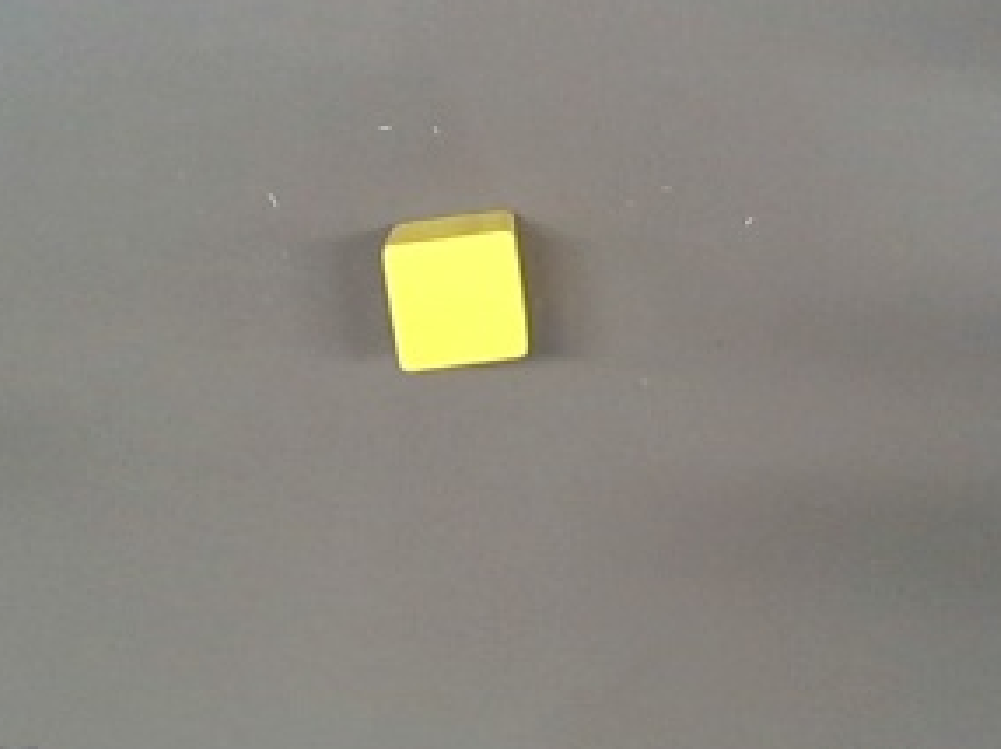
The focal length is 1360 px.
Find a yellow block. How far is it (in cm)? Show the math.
Position in the image: (453, 264)
Opposite edges: (447, 220), (465, 366)
Apparent size = √((465 − 447)² + (366 − 220)²) = 147 px
True size ≈ 5.5 cm
Distance = focal length × true size / apparent size = 1360 × 5.5 / 147 = 50.9 cm
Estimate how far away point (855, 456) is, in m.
0.57
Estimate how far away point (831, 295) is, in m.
0.56
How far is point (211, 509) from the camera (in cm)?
58.3
